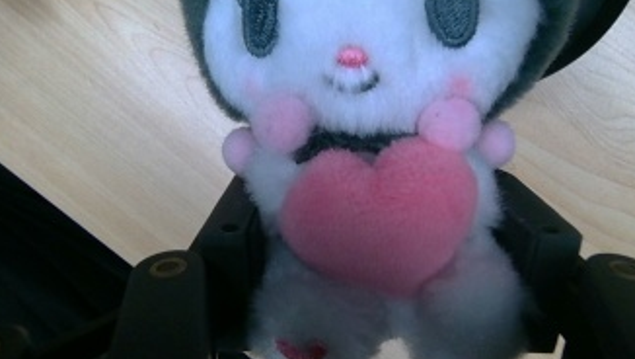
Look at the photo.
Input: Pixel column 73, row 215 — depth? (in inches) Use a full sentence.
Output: Relative to the camera, pixel column 73, row 215 sits at a depth of 12.6 in.
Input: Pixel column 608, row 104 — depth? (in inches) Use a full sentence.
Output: Relative to the camera, pixel column 608, row 104 sits at a depth of 9.6 in.
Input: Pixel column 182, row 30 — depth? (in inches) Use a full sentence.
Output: Relative to the camera, pixel column 182, row 30 sits at a depth of 10.8 in.
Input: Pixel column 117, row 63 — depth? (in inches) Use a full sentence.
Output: Relative to the camera, pixel column 117, row 63 sits at a depth of 11.3 in.
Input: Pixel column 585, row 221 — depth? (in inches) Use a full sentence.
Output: Relative to the camera, pixel column 585, row 221 sits at a depth of 10.3 in.
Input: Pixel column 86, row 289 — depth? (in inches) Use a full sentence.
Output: Relative to the camera, pixel column 86, row 289 sits at a depth of 13.8 in.
